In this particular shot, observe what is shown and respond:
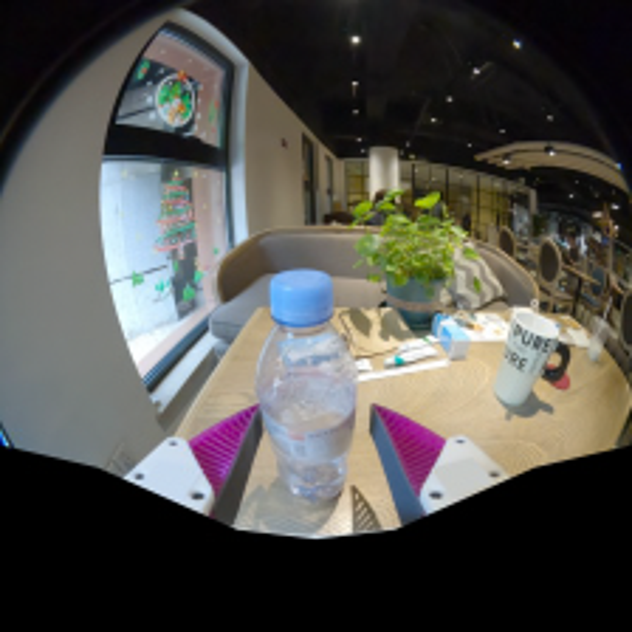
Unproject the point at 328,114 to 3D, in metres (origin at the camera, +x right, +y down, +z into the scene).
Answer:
(0.199, -3.585, 3.292)

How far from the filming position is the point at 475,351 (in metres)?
0.423

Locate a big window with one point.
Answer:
[170,198]

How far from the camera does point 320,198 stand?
4.557 m

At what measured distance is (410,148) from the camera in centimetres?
465.9

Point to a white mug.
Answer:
[526, 356]

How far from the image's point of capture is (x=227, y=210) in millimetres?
1591

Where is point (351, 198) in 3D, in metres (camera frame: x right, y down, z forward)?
(0.876, -3.010, 5.883)

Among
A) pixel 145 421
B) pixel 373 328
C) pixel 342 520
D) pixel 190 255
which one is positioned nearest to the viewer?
pixel 342 520

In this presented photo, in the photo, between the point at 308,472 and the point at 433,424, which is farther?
the point at 433,424

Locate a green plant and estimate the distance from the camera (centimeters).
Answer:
(416, 241), 44.2 centimeters

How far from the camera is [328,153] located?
486.5 centimetres

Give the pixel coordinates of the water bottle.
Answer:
(306, 396)

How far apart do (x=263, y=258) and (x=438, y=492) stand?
1610 mm

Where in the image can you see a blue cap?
[300,294]

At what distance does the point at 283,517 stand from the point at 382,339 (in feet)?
1.181

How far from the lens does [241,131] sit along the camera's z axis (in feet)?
4.424

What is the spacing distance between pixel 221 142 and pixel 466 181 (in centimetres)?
620.7

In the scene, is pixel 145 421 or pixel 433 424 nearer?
pixel 433 424

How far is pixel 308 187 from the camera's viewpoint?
13.164ft

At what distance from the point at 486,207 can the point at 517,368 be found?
273.87 inches

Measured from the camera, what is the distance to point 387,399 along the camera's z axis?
0.330m

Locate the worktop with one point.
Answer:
(424, 396)
